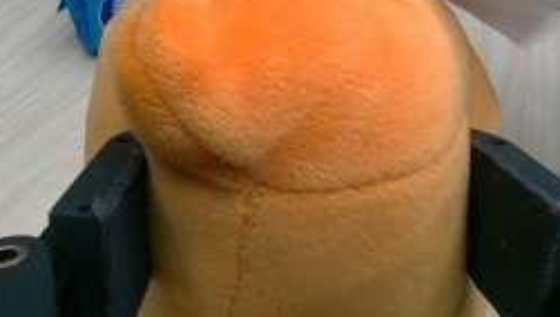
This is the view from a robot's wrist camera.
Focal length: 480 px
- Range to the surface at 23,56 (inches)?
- 10.9 inches
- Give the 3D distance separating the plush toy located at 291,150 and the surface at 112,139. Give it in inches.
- 1.4 inches
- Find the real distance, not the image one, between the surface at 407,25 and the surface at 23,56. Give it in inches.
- 10.6 inches
